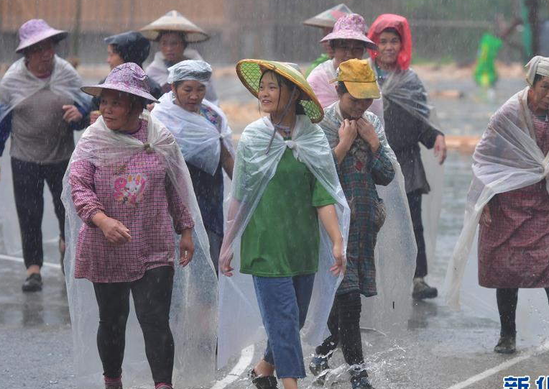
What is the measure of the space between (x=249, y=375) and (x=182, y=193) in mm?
1310

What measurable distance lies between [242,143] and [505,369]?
103 inches

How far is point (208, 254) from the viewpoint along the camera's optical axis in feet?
38.5

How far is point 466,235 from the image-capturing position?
1369 cm

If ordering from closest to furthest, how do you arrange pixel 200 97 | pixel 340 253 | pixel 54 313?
pixel 340 253 < pixel 200 97 < pixel 54 313

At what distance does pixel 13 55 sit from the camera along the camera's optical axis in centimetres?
7010

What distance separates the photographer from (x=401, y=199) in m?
13.1

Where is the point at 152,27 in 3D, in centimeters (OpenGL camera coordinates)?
(-85, 116, -1565)

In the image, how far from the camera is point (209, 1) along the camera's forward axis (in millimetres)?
78750

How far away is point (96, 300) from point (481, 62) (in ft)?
169

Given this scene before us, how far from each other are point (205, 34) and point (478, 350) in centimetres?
395

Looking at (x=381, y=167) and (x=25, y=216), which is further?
(x=25, y=216)

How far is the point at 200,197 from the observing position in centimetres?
1310

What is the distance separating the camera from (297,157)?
10782 mm

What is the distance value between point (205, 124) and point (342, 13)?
4480 millimetres

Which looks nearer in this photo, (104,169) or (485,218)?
(104,169)

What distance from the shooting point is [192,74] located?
12.7 metres

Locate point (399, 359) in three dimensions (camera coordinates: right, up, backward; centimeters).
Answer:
(73, -97, -1314)

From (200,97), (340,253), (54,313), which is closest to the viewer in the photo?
(340,253)

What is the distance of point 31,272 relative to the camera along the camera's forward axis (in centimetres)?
1706

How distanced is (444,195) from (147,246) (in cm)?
1538

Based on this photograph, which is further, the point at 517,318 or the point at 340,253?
the point at 517,318

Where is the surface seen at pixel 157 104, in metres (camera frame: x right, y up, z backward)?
(-0.70, 0.54, -13.37)
